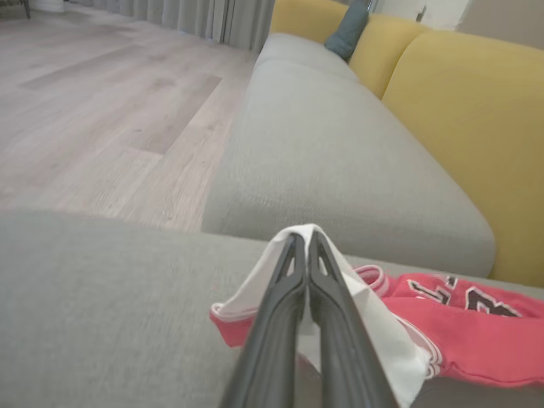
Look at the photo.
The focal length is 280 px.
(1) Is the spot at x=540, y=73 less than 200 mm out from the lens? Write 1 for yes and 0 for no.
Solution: 0
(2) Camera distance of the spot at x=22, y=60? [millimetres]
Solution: 1525
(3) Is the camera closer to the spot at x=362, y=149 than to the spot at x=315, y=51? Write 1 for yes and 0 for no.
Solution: 1
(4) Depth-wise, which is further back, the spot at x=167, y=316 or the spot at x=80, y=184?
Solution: spot at x=80, y=184
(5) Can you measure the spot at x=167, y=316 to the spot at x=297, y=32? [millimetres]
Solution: 2617
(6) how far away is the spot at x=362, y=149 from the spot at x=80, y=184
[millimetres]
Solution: 812
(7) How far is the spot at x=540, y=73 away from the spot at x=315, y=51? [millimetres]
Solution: 1462
